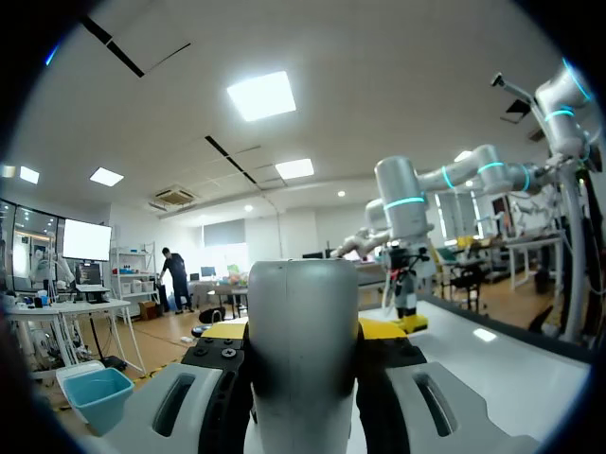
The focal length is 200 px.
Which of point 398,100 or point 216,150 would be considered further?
point 216,150

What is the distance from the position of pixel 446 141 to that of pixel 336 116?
2.10 m

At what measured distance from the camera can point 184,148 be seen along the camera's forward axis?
2182mm

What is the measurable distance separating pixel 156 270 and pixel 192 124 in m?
3.78

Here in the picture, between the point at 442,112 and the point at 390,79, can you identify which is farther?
the point at 442,112

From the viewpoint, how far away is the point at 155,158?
7.057 ft

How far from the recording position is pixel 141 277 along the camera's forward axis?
3336mm

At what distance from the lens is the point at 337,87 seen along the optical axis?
1683 mm

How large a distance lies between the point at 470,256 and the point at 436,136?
6.478 ft

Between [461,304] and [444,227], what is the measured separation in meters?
2.62

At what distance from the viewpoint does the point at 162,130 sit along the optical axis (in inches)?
66.54

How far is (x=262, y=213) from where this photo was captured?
508.9 cm

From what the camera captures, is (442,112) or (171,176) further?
(171,176)

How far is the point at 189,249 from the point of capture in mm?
5035

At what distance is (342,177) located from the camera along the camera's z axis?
405.3 centimetres

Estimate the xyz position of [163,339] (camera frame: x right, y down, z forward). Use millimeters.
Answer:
(-2105, 1530, 2056)

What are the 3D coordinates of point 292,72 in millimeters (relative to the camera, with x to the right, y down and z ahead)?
(-149, -1528, 1432)
